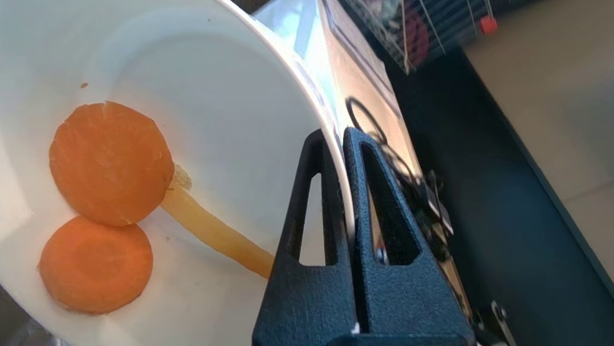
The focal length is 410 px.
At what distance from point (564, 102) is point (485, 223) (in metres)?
0.305

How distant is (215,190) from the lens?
16.8 cm

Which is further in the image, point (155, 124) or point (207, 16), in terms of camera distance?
point (155, 124)

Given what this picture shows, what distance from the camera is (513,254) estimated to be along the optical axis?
30.29 inches

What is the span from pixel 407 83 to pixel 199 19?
3.592ft

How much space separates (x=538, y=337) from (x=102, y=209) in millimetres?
753

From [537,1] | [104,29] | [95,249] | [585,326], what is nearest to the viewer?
[104,29]

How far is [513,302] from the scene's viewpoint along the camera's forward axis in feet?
2.409

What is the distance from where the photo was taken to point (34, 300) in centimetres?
14.5

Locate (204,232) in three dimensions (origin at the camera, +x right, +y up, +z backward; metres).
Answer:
(-0.043, -0.025, -0.168)

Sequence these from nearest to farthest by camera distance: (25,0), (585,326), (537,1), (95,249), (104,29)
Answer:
(25,0) < (104,29) < (95,249) < (585,326) < (537,1)

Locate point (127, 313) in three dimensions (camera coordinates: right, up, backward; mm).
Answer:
(-71, -56, -162)

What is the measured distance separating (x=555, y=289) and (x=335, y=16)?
2.132ft

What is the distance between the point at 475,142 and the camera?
36.70 inches

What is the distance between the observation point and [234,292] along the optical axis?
0.561 feet

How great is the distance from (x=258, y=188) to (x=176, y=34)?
0.209ft

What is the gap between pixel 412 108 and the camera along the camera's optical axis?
1.105 m

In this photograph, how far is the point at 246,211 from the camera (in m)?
0.166

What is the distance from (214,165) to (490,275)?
760 mm

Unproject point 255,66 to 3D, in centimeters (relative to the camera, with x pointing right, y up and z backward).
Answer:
(-1.7, 3.5, -13.1)

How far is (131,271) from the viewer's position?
0.523ft

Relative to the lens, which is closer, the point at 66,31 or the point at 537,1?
the point at 66,31

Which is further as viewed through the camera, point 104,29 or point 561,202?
point 561,202
